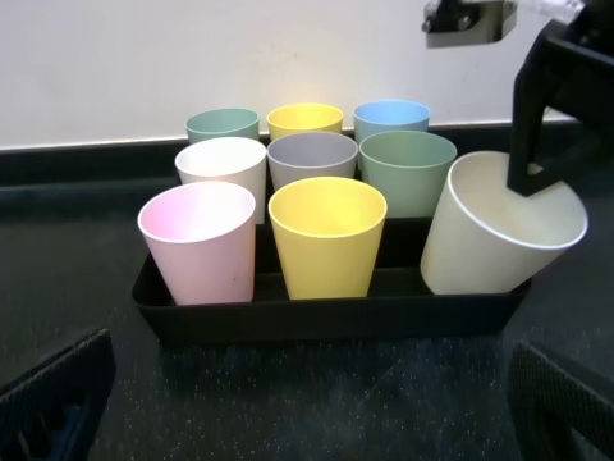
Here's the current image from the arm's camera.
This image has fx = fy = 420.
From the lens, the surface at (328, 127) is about 15.2 in away.
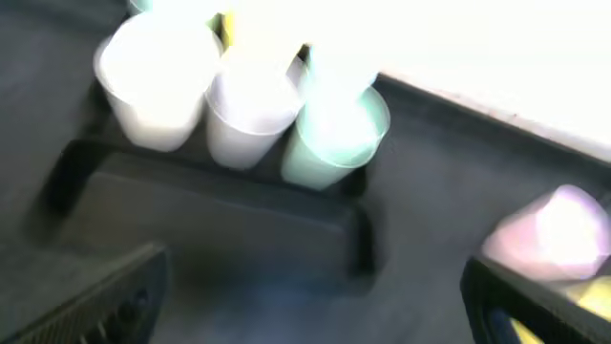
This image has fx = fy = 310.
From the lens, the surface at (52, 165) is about 10.1 in away.
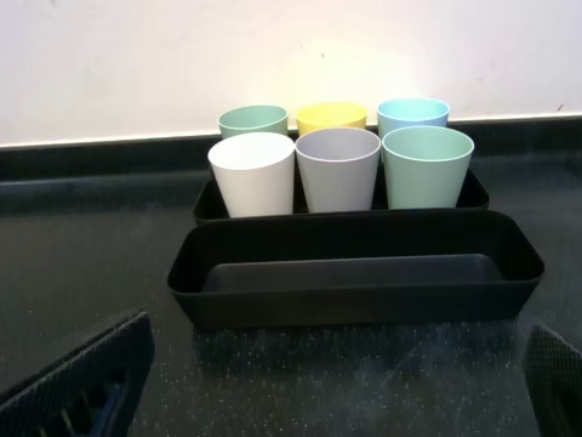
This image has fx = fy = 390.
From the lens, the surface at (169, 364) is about 10.8 in away.
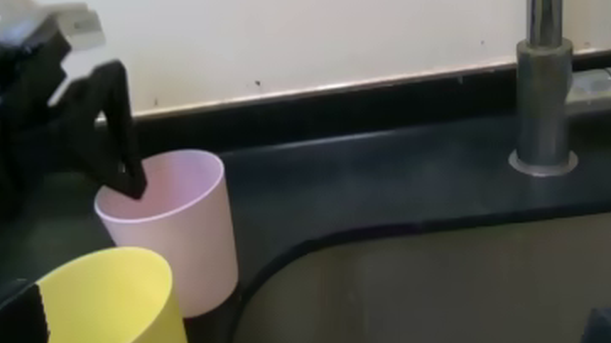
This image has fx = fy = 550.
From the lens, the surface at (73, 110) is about 10.4 in away.
